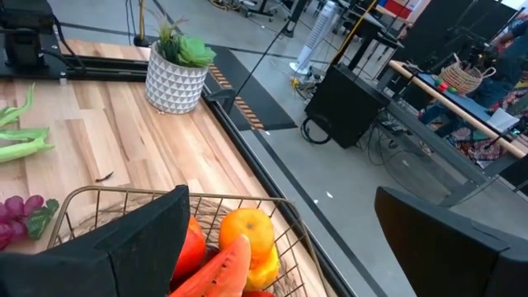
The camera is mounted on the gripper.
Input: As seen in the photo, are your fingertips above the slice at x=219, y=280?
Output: yes
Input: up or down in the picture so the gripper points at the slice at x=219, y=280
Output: down
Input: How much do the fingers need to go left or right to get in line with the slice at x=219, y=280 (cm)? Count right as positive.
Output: -5.2
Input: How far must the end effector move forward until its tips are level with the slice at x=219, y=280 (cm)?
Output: 10.3
